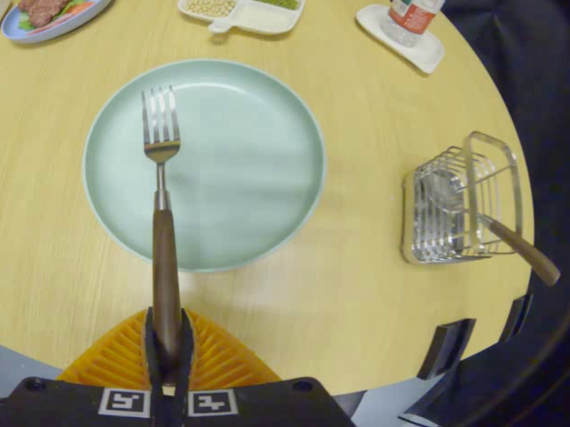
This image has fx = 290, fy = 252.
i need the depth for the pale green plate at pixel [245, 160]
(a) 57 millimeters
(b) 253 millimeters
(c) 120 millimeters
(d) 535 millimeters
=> (b) 253 millimeters
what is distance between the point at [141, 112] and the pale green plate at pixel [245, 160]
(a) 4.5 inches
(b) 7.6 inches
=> (a) 4.5 inches
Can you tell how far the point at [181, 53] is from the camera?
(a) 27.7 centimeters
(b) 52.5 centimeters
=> (a) 27.7 centimeters
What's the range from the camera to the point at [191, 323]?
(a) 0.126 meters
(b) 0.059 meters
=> (a) 0.126 meters
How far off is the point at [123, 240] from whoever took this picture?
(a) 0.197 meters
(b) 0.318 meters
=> (a) 0.197 meters
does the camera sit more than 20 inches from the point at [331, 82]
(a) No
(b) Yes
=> (a) No
